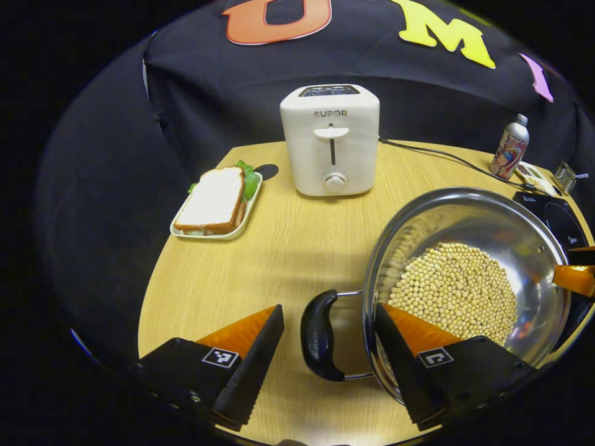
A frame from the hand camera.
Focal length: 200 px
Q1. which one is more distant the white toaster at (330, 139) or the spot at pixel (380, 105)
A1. spot at pixel (380, 105)

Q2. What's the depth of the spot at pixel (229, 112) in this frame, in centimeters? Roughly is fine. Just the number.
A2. 46

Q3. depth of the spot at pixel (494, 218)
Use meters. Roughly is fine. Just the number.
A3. 0.14

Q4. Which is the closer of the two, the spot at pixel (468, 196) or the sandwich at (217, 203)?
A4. spot at pixel (468, 196)

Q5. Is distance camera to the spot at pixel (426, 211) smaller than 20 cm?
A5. yes

